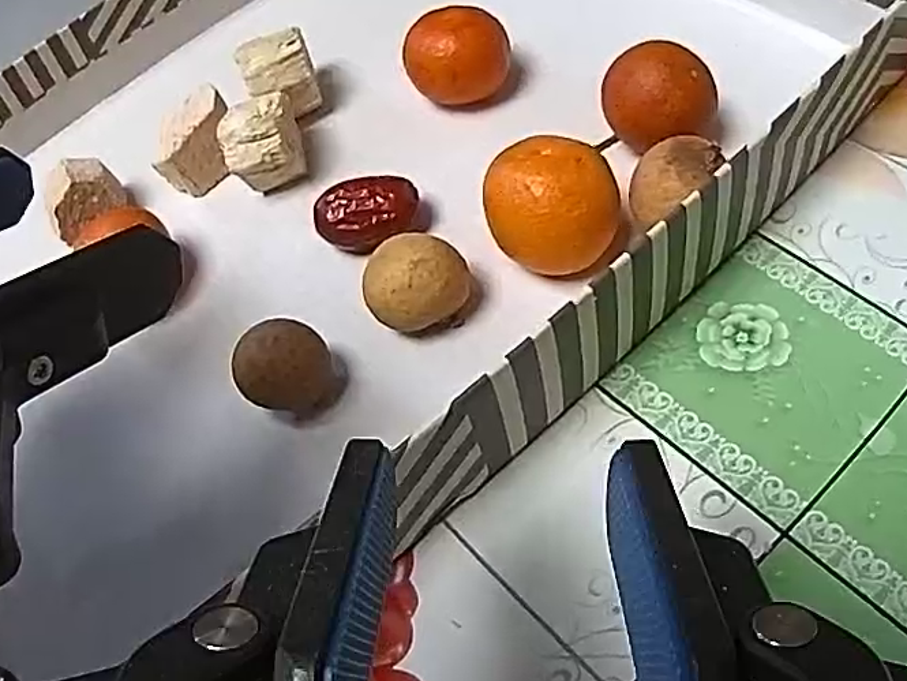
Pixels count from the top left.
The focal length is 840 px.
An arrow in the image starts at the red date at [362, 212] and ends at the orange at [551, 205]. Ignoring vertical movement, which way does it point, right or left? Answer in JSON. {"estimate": "right"}
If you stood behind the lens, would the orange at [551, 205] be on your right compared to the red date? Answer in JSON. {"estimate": "yes"}
